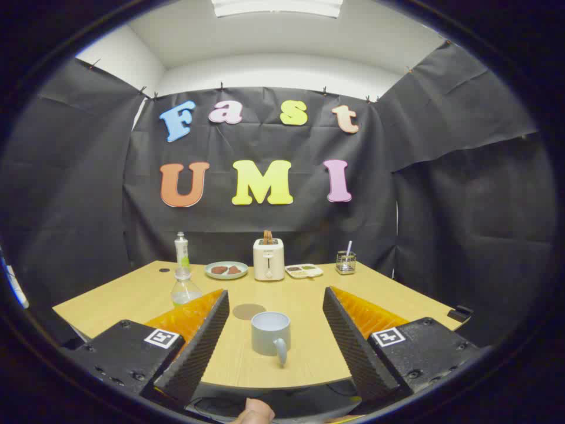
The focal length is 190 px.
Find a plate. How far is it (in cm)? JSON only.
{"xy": [226, 270], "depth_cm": 84.2}
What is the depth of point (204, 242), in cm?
101.3
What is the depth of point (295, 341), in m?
0.324
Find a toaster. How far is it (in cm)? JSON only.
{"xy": [268, 259], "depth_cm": 73.5}
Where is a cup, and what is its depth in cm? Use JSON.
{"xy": [270, 333], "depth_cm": 27.3}
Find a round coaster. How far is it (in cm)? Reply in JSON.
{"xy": [249, 311], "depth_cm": 46.9}
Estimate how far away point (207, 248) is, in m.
1.013
